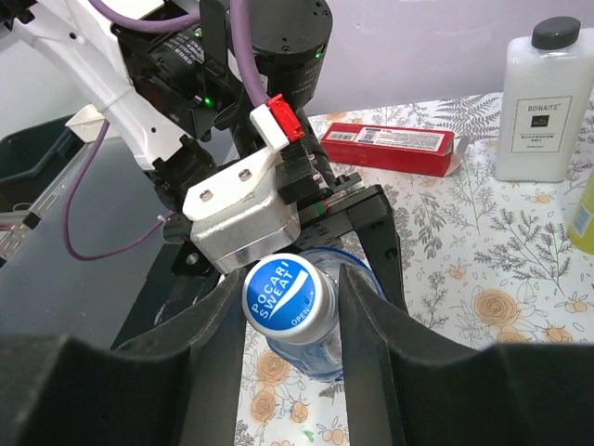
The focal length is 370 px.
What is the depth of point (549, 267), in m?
0.37
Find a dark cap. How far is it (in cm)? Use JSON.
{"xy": [555, 32], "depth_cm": 32.3}
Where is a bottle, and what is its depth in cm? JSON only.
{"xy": [549, 72], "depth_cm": 33.9}
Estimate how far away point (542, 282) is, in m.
0.36
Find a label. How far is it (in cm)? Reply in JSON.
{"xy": [541, 118], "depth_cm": 37.6}
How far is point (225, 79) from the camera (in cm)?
22.1
